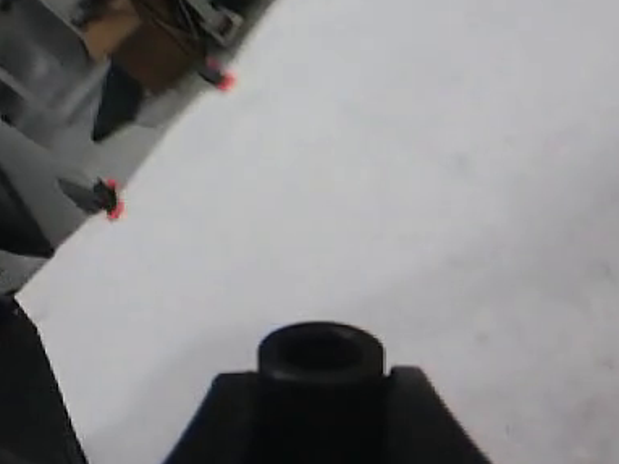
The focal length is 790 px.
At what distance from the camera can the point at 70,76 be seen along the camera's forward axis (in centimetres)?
311.1

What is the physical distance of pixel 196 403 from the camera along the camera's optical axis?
0.518 m

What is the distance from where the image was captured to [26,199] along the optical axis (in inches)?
37.97

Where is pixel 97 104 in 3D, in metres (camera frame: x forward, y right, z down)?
(2.956, -0.792, -0.478)

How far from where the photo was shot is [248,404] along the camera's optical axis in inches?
4.10

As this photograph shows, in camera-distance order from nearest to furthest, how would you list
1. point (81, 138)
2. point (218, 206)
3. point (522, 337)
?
1. point (522, 337)
2. point (218, 206)
3. point (81, 138)

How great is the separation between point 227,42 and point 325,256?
2.119 metres

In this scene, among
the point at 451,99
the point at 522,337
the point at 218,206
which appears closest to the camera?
the point at 522,337

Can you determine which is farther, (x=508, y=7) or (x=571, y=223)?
(x=508, y=7)

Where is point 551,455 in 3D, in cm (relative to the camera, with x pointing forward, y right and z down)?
(35.5, 10.6, 9.7)

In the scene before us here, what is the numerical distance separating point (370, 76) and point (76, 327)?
313mm

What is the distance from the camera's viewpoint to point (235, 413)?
0.334ft

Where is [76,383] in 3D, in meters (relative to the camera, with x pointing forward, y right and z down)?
(0.615, -0.177, 0.115)

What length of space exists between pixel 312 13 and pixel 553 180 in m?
0.331

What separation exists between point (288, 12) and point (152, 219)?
0.226 m

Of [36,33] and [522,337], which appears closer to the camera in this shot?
[522,337]

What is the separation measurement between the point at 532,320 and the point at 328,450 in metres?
0.310

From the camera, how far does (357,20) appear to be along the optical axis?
2.088ft

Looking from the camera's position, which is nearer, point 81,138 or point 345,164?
point 345,164

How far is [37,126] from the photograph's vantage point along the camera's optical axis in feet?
10.351

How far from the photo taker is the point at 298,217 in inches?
21.73

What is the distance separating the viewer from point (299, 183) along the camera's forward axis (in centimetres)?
57.1

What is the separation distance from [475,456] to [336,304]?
0.394 metres
